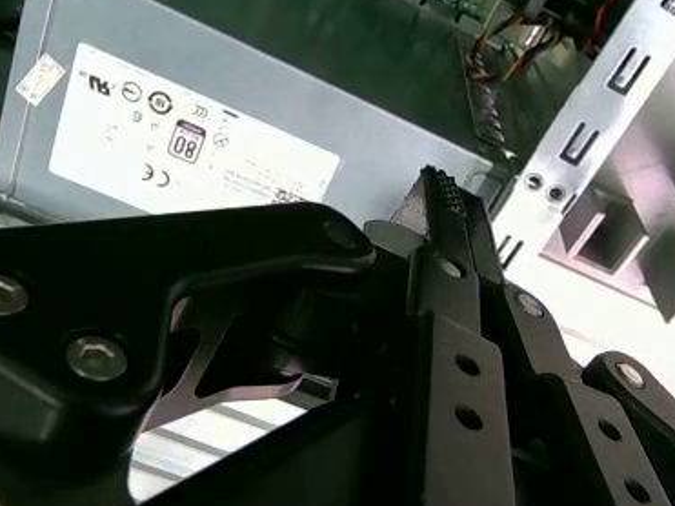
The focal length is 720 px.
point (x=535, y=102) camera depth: 256 millimeters
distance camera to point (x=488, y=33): 277 millimeters
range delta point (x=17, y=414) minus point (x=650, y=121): -277 millimeters
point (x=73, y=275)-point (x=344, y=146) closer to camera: point (x=73, y=275)
